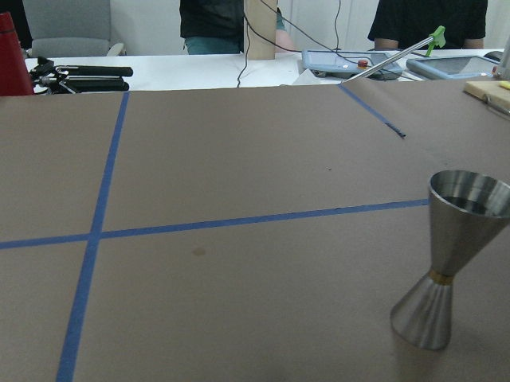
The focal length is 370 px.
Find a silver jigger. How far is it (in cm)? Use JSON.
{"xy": [468, 202], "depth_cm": 22.3}
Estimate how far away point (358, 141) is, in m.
0.518
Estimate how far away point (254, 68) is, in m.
1.189
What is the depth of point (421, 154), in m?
0.492
